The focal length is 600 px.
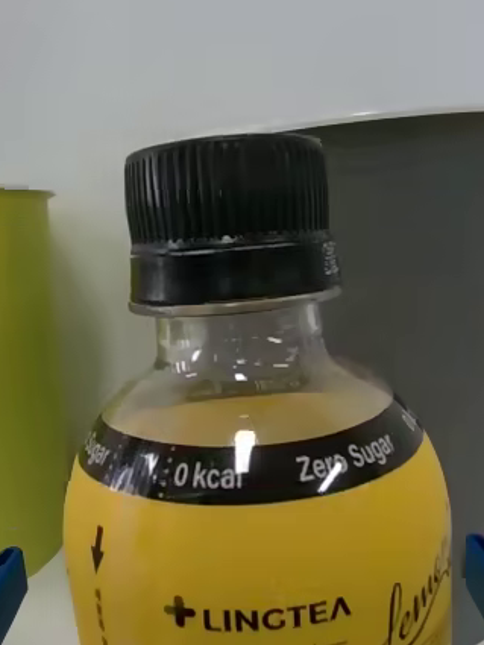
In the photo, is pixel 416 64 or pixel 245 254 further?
pixel 416 64

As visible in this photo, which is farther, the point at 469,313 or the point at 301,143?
the point at 469,313

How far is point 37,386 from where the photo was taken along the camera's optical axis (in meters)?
0.359

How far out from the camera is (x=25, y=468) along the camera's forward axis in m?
0.351

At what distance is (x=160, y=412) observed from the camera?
8.1cm

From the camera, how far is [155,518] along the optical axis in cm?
7.1

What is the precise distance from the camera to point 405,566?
73 millimetres

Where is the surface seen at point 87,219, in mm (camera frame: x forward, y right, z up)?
(433, -110, 72)

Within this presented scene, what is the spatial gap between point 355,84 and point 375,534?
361mm

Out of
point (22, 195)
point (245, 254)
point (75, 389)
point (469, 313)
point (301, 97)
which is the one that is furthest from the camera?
point (75, 389)

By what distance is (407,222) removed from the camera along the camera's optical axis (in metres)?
0.206

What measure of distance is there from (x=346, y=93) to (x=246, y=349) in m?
0.344

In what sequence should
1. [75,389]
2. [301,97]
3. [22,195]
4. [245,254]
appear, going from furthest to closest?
[75,389], [301,97], [22,195], [245,254]

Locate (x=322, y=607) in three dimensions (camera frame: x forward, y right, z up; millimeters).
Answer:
(67, 10, -34)

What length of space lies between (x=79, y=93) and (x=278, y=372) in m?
0.386

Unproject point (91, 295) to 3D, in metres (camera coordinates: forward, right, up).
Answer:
(0.444, -0.111, 0.019)

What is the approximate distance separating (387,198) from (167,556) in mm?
162

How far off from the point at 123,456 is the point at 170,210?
0.108ft

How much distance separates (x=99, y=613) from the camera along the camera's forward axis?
0.246ft

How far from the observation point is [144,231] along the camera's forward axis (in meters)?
0.083

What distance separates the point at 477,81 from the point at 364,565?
37.0 centimetres

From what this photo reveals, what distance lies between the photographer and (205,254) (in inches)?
3.06

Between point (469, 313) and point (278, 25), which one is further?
point (278, 25)
